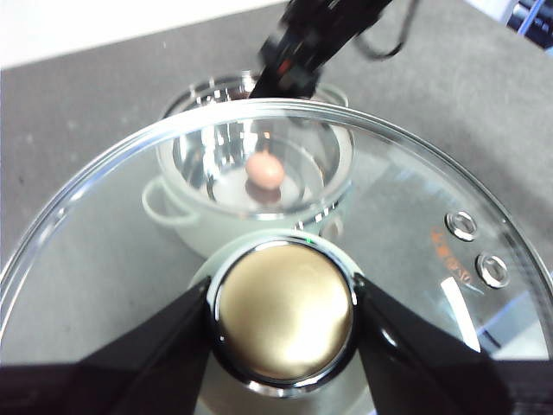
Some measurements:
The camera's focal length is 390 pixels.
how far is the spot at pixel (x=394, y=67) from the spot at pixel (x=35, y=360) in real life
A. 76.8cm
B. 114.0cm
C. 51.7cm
A

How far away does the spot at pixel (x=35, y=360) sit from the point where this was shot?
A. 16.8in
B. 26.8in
A

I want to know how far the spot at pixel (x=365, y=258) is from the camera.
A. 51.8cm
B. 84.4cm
A

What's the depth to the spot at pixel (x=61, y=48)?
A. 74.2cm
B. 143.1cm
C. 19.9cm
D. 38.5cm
A

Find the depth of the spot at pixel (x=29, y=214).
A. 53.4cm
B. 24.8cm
A

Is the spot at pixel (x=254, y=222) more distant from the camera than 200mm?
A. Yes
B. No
A

